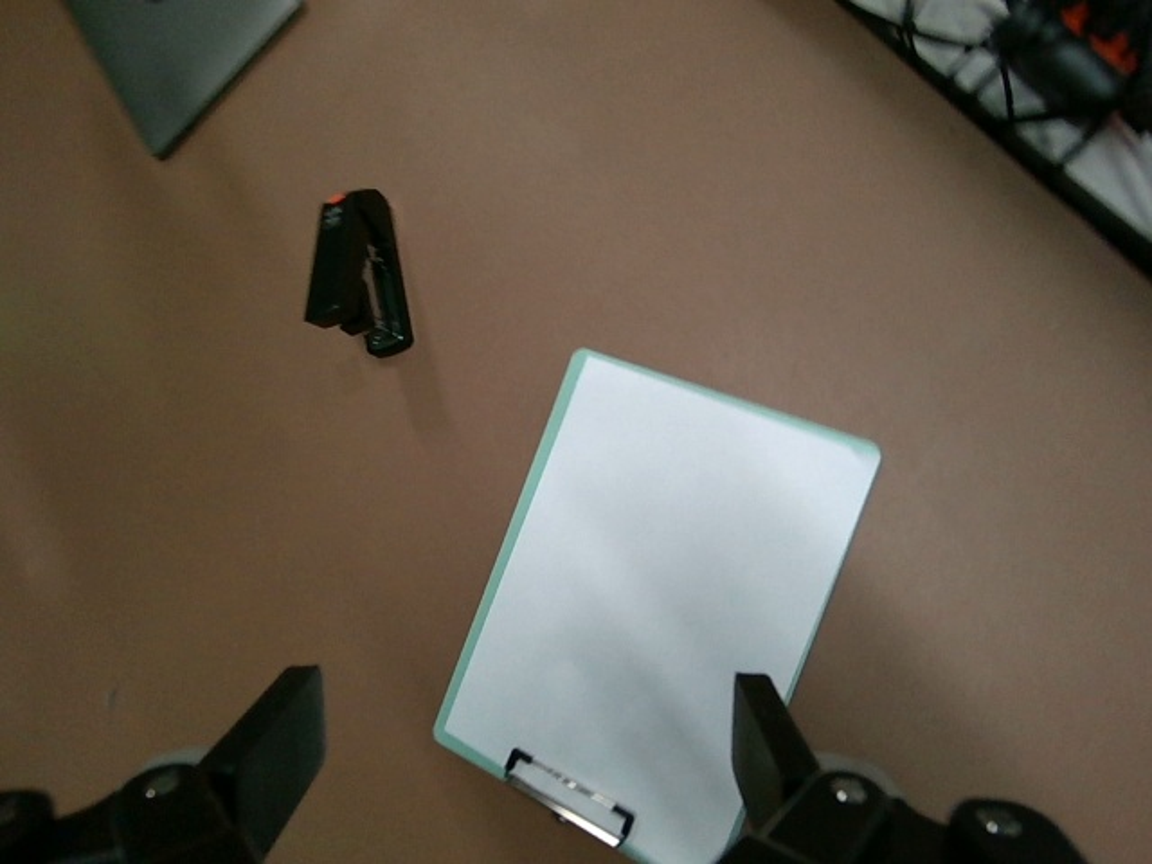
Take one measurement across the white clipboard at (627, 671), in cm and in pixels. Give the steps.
Physical size ≈ 30.5 cm
Edges: (572, 819), (730, 398)
Apparent size = √((730 - 572)² + (819 - 398)²) = 450 px
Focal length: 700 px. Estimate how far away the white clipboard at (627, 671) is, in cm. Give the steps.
Depth = focal length × physical size / apparent size = 700 × 30.5 / 450 = 47.4 cm
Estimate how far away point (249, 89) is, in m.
0.658
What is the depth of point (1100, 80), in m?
0.402
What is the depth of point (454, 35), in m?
0.587
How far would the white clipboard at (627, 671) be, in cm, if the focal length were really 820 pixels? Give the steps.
Depth = focal length × physical size / apparent size = 820 × 30.5 / 450 = 55.6 cm
